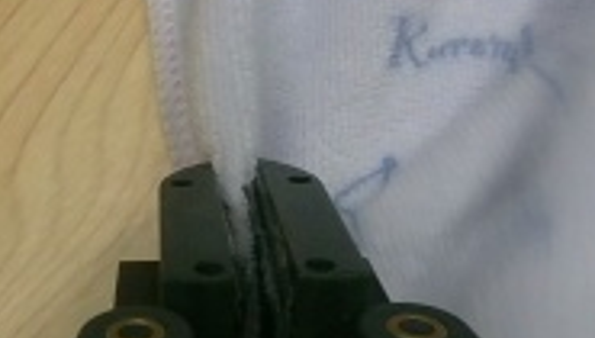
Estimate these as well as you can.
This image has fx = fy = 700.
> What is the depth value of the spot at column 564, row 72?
4.7 inches
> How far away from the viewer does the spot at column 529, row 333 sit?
4.0 inches
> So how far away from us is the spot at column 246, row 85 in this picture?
4.4 inches
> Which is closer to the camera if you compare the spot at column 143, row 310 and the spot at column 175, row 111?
the spot at column 143, row 310
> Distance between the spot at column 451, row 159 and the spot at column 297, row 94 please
1.0 inches
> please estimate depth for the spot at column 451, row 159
4.4 inches
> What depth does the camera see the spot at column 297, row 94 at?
4.6 inches
